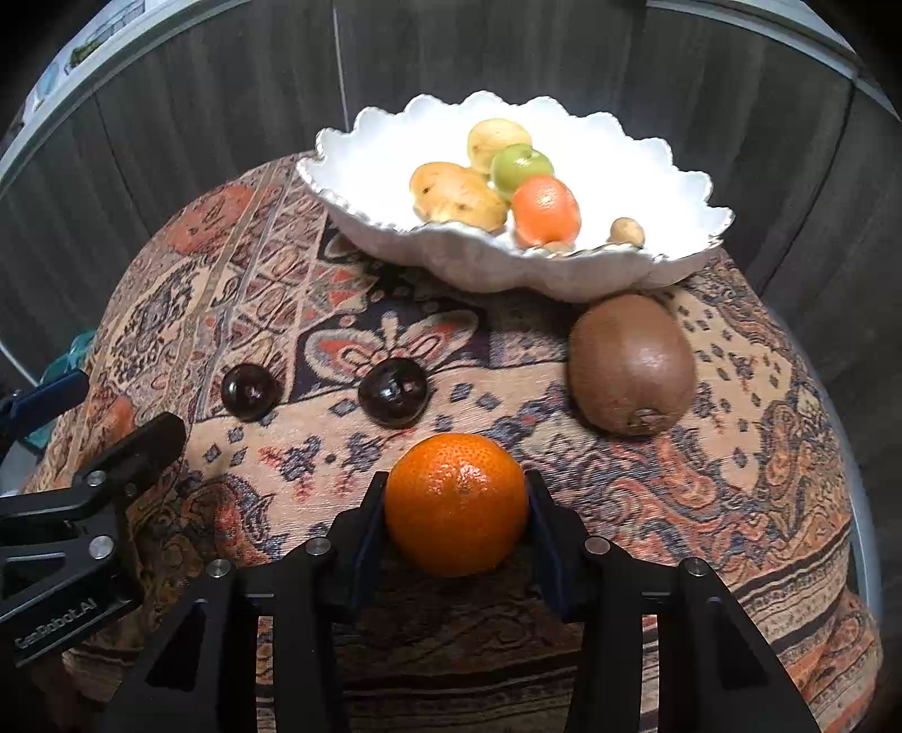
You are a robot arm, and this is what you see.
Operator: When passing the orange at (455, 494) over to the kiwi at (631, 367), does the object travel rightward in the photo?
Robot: yes
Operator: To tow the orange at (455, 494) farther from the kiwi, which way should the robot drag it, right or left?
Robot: left
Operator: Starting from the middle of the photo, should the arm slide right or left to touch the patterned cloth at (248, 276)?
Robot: left
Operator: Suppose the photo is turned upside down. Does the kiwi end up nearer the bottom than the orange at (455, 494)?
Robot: yes
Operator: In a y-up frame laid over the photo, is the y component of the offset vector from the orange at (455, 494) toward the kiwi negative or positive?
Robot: positive
